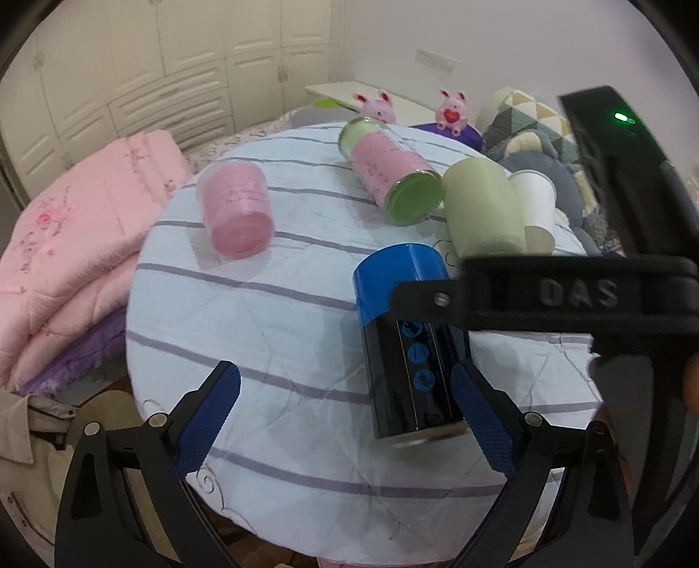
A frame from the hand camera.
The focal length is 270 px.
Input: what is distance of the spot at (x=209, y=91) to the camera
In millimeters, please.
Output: approximately 1217 millimeters
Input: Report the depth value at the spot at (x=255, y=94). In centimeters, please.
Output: approximately 143.3 centimeters
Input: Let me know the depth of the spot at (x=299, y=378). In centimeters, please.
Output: approximately 16.7 centimeters
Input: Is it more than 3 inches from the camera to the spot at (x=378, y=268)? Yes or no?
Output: yes
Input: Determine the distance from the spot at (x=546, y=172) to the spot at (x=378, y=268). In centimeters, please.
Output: approximately 81.1 centimeters
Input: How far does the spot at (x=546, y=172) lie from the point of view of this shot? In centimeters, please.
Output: approximately 58.9 centimeters
